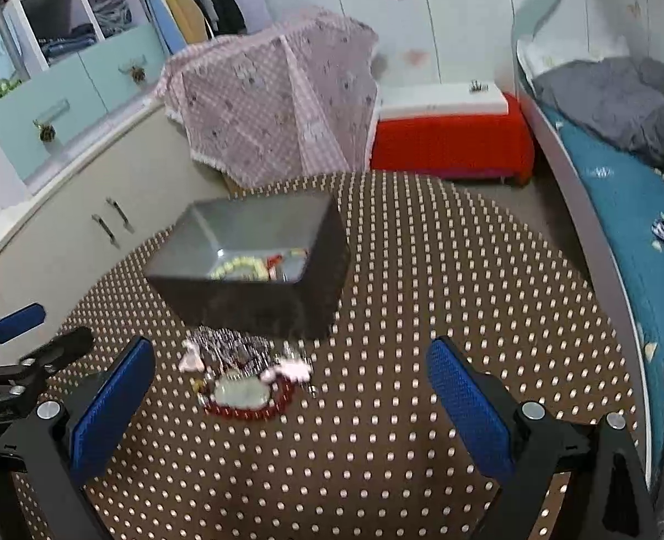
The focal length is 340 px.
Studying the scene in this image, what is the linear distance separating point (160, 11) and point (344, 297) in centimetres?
128.9

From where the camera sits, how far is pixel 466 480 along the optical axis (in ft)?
0.51

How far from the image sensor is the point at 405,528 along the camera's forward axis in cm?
14.4

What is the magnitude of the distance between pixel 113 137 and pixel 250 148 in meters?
0.45

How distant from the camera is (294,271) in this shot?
29.4 centimetres

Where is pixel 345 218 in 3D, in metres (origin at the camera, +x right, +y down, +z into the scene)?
(0.014, -0.051, 0.338)

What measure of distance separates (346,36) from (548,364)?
4.260 feet

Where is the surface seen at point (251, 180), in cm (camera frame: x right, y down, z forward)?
(-28.1, -31.4, 114.7)

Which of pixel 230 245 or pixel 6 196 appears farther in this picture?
pixel 6 196

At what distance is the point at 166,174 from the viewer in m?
0.98

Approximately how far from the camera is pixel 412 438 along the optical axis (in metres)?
0.18

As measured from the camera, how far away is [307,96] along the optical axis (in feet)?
2.81

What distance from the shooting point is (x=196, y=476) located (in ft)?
0.61

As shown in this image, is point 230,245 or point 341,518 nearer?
point 341,518

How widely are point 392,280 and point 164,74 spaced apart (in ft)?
3.60

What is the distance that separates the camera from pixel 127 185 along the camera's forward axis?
33.12 inches

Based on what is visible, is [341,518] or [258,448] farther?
[258,448]

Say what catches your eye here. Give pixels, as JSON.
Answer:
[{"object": "pale bead bracelet", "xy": [237, 267]}]
